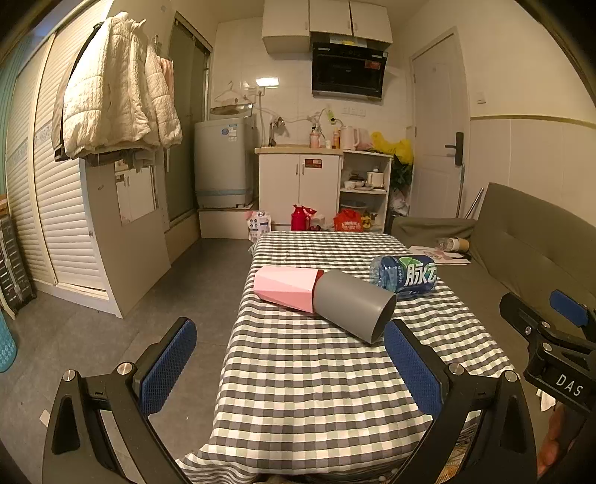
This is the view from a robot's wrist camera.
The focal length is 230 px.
**Question:** How far away from the viewer does the grey cup at 354,303 sit? [millimeters]
**Answer:** 261

**Question:** Please report the distance between the lens and the checkered table at 317,390. [millimeters]
**Answer:** 208

**Question:** am i right that the blue-labelled plastic bottle at 405,277 is further from camera than the spot at 217,78
Yes or no?
**Answer:** no

**Question:** Need depth of the spot at 104,200 from the camera. [millimeters]
**Answer:** 794

**Question:** is the pink faceted box at 284,286 closer than 400 millimeters to the camera
Yes or no?
**Answer:** yes

